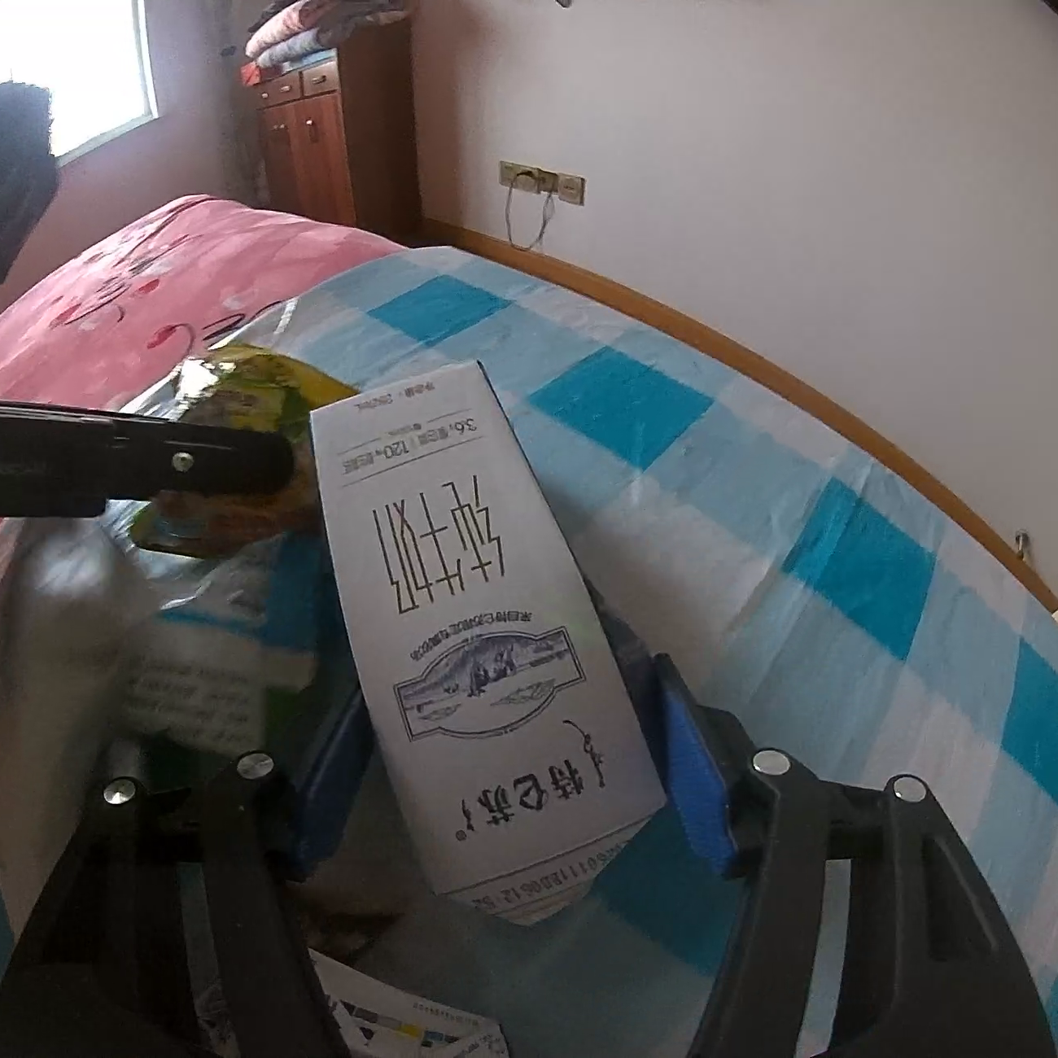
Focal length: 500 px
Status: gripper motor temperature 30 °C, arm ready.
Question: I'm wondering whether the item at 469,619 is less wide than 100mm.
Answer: Yes

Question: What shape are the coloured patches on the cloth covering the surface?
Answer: They are squares in a checked pattern.

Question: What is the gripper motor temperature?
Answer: The gripper motor temperature is 30 °C.

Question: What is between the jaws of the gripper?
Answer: A white carton with Chinese writing on it is between the jaws.

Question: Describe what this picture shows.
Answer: A black gripper with blue pads is around a white carton over a blue and white checked cloth, with shiny packaging beside it and a pink cover, a wooden cabinet and a window in the background.

